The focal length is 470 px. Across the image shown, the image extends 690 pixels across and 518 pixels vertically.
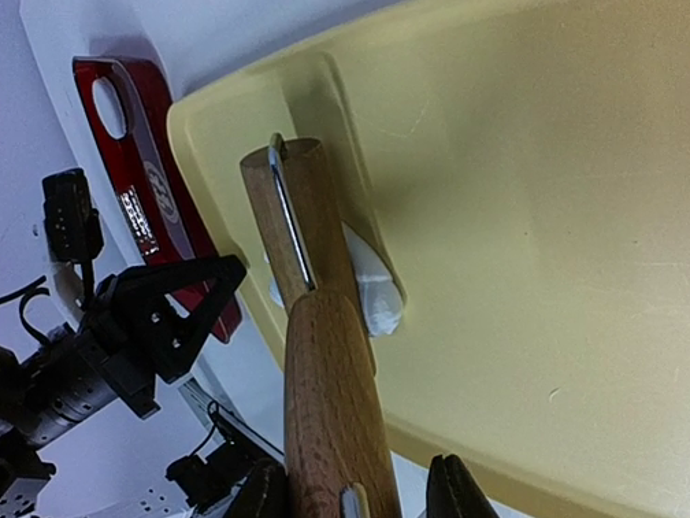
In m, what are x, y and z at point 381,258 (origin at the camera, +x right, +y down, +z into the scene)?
(0.014, 0.000, 0.184)

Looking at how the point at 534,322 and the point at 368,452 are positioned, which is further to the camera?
the point at 534,322

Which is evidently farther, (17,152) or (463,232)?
(17,152)

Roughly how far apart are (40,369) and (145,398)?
3.12 inches

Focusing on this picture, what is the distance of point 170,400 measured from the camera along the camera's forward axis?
81.5cm

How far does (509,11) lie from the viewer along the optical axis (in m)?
0.10

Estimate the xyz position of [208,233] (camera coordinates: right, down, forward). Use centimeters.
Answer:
(-9.5, -1.7, 31.9)

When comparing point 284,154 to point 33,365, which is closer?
point 284,154

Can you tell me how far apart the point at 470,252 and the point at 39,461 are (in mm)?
326

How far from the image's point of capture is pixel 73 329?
25.5cm

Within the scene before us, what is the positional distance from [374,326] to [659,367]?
11.0cm

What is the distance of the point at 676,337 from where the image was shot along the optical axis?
0.11 m

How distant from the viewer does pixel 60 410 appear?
0.852 feet

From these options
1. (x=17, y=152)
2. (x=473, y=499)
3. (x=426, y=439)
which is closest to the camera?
(x=473, y=499)

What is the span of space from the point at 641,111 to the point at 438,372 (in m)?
0.14

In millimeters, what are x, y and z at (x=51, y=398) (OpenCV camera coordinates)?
(-189, 91, 256)

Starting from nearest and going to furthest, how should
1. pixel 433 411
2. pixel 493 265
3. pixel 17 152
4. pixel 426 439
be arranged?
pixel 493 265 → pixel 433 411 → pixel 426 439 → pixel 17 152

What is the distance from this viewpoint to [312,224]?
0.509 feet

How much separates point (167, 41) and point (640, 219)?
23.4 centimetres

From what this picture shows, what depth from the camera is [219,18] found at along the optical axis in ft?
0.59

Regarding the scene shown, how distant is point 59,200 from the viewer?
240 mm

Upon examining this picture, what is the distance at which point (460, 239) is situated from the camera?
15.0 centimetres

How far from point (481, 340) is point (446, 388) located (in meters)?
0.05
